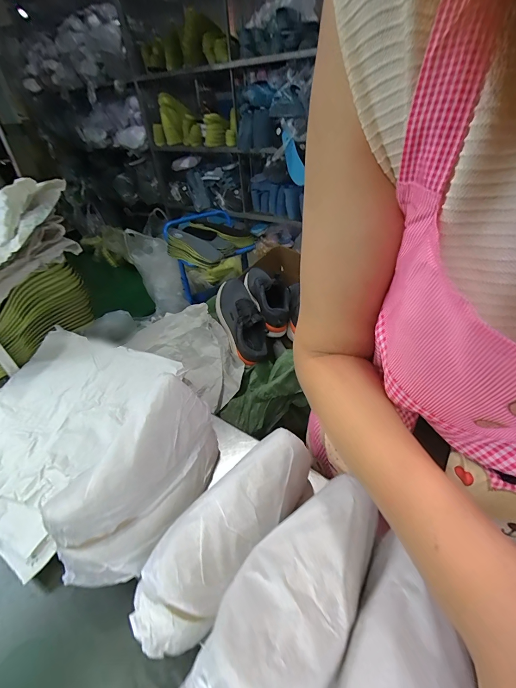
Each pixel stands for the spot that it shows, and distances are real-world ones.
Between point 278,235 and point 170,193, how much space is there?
2.707 ft

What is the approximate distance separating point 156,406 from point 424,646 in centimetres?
33.5

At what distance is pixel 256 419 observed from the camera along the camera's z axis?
88.0 centimetres

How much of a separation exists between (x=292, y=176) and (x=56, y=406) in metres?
1.471

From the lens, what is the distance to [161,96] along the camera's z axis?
1777 mm

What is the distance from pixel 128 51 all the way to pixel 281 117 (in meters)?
0.826

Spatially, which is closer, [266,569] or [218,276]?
[266,569]

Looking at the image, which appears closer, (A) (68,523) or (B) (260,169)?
(A) (68,523)

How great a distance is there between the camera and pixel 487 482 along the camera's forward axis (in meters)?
0.264

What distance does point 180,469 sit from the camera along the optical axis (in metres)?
0.412

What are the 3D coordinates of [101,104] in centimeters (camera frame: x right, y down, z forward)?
(-107.0, -164.0, 211.2)

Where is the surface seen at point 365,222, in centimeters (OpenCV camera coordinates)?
(6.5, -7.4, 18.7)

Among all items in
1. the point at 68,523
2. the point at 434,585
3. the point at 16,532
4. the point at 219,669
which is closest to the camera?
the point at 434,585

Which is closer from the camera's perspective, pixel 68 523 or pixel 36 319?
pixel 68 523

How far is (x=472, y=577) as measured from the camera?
13.5 centimetres

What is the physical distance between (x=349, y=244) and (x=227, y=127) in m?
1.848

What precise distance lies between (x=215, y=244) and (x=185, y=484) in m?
1.195

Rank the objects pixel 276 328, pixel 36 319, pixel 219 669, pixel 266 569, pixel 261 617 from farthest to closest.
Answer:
pixel 276 328 → pixel 36 319 → pixel 266 569 → pixel 261 617 → pixel 219 669

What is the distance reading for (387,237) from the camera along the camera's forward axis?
7.35 inches

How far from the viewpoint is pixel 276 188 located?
176.0 cm

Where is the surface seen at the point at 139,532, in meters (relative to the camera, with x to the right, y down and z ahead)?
(-0.138, 0.220, 0.361)

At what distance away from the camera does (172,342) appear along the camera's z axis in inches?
36.70

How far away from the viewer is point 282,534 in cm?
30.6
